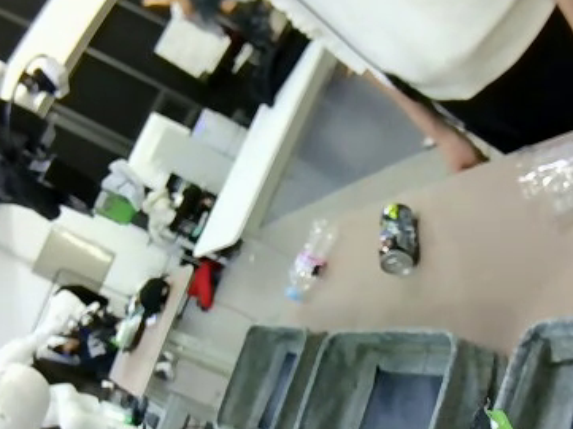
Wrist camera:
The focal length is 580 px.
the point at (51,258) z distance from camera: 604 cm
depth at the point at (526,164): 72 cm
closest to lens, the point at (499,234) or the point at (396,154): the point at (499,234)
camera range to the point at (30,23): 481 cm
